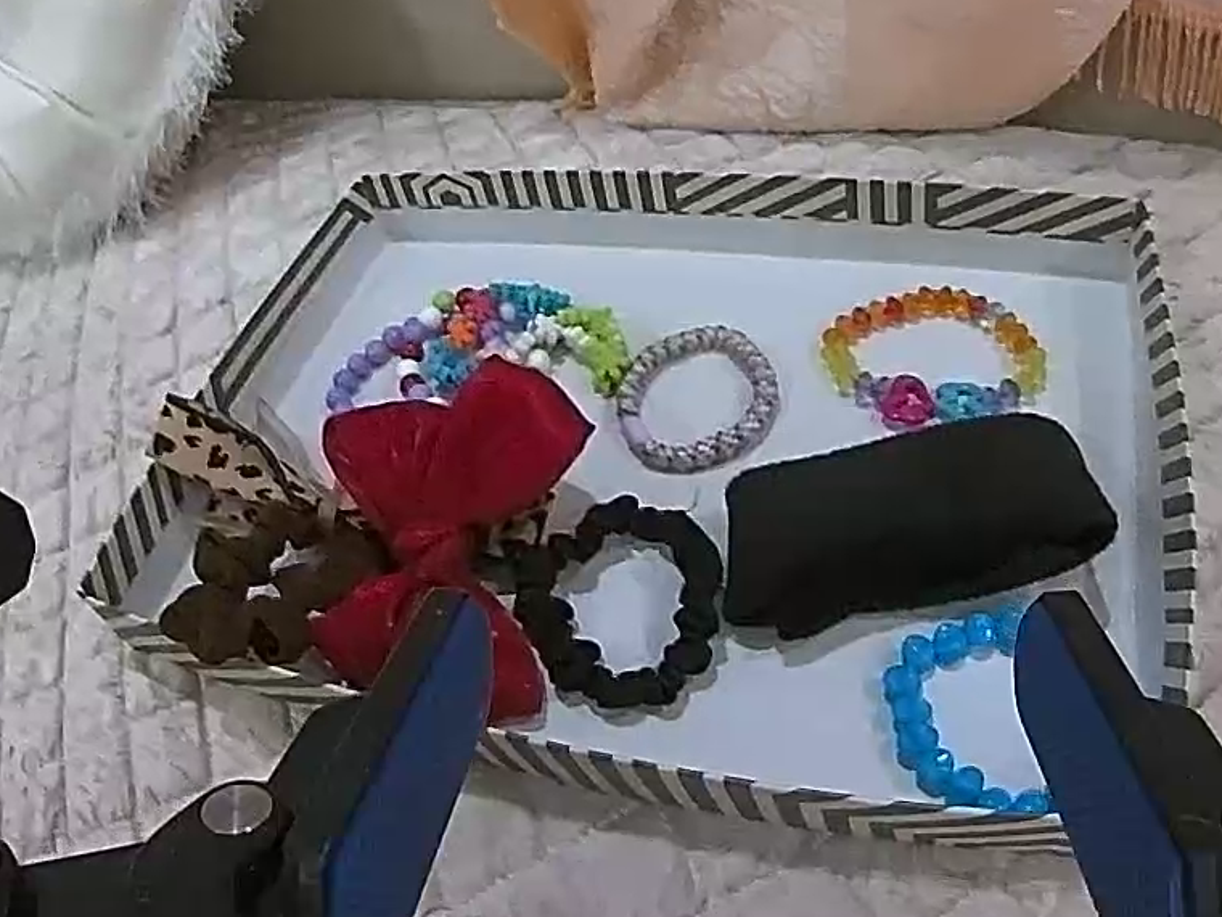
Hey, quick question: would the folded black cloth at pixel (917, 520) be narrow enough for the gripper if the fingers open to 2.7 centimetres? No.
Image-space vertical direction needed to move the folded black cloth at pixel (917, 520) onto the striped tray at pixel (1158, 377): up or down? Up.
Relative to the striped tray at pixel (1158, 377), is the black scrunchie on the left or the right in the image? Left.
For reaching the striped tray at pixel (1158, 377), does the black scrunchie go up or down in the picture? Up.
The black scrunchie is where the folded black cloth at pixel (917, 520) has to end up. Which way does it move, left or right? Left.
